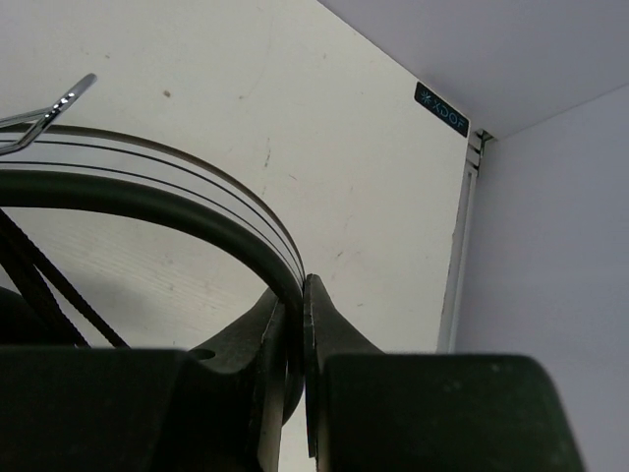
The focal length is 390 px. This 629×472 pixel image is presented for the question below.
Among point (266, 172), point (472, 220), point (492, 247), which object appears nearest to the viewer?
point (266, 172)

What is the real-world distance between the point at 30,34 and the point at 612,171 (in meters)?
0.600

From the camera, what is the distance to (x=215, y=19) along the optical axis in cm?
39.8

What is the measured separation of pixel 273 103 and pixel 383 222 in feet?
0.611

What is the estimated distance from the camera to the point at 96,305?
303 millimetres

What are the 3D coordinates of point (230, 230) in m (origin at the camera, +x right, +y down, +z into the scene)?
(-0.020, -0.003, 0.090)

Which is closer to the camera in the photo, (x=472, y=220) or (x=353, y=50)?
(x=353, y=50)

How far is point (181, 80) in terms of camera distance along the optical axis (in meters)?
0.369

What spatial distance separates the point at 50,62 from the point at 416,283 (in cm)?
42.9

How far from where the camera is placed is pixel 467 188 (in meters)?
0.580

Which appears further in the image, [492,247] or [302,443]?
[492,247]

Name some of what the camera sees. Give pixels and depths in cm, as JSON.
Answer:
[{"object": "headband", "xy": [147, 206], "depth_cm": 7.6}]

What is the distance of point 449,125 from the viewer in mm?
559

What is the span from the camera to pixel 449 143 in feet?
1.811

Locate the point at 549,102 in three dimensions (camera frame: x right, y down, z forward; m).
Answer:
(0.323, -0.191, 0.523)

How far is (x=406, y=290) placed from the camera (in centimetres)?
46.5

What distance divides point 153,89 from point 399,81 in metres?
0.322

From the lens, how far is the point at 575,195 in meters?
0.470
